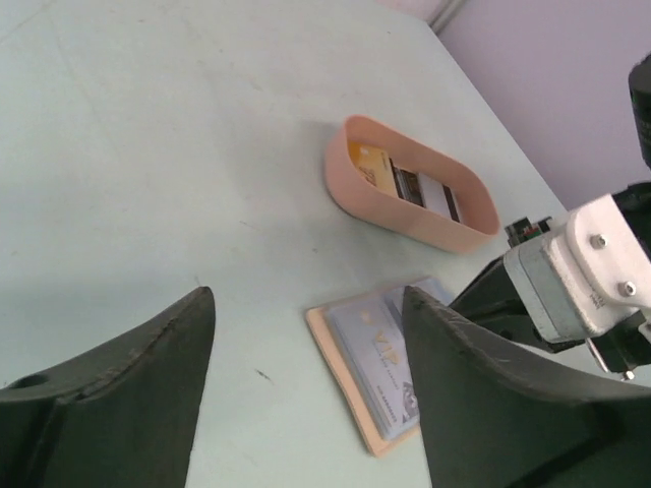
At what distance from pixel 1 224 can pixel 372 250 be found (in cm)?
26.8

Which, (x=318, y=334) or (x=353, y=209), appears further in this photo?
(x=353, y=209)

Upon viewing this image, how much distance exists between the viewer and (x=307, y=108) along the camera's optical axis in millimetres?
457

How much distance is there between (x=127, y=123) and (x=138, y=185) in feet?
0.19

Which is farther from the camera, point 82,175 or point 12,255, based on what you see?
point 82,175

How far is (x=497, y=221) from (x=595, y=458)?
42.1 centimetres

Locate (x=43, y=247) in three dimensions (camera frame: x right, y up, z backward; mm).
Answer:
(-157, -2, -237)

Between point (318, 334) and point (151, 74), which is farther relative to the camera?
point (151, 74)

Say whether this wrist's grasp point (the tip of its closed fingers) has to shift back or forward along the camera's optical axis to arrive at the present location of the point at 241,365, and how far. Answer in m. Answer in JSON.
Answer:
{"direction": "forward", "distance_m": 0.113}

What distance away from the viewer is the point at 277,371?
273mm

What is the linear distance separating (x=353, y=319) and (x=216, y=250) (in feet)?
0.36

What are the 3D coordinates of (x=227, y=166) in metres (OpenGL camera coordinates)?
(-0.079, 0.062, -0.348)

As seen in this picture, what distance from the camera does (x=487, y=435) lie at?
0.08 metres

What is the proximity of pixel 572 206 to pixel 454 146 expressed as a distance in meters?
0.29

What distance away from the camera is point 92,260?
0.25 metres

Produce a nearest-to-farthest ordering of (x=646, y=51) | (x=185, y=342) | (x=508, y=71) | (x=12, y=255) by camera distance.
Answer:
(x=185, y=342), (x=12, y=255), (x=646, y=51), (x=508, y=71)

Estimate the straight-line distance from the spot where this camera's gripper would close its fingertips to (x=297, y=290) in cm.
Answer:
17.0

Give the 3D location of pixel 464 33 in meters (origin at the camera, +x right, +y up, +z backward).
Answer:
(0.268, 0.409, -0.851)

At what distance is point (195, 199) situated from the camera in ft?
1.03

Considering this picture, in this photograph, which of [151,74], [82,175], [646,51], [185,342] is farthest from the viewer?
[646,51]

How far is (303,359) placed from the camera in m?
0.29

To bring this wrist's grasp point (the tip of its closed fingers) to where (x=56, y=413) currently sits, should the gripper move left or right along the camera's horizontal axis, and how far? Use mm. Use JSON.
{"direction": "left", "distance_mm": 30}

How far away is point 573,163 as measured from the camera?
2.425ft

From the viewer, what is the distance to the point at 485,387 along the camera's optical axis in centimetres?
7.9

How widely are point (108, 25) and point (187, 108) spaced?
10.0 cm

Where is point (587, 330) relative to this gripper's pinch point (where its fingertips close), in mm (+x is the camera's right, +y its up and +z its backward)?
(102, -14, -13)

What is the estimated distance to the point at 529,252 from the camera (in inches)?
6.90
